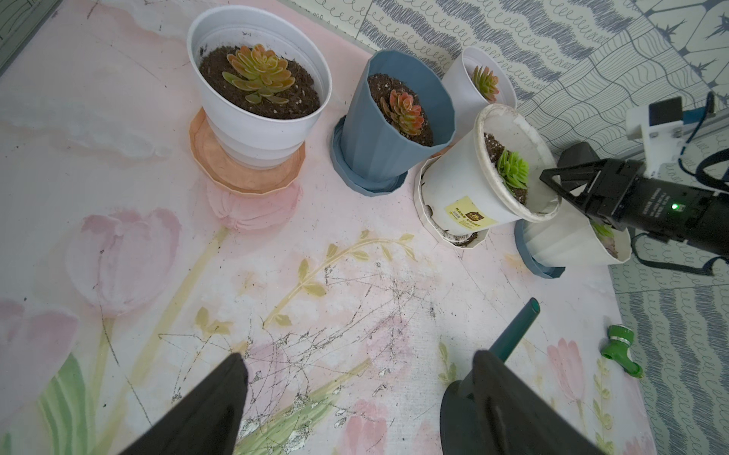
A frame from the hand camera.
Along the approach axis, how far is the small white pot at (x=259, y=141) ahead of the jaws? Reply in plain English. The approach depth from the fingertips to the small white pot at (x=259, y=141) is about 0.195 meters.
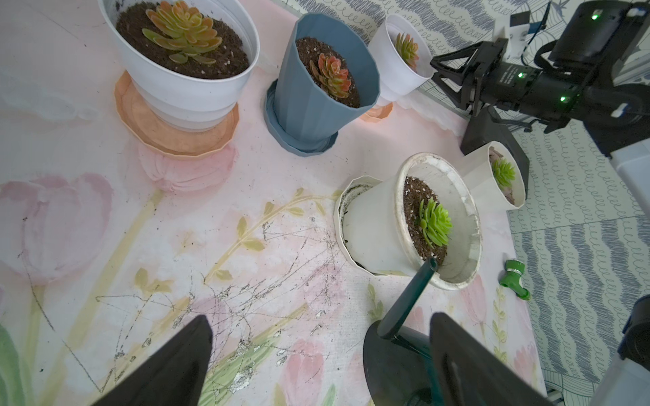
Along the approach axis, how far is the small white pot at (x=193, y=103) ahead of the jaws? Reply in plain English. The approach depth from the fingertips to the small white pot at (x=193, y=103) is about 0.181 meters.
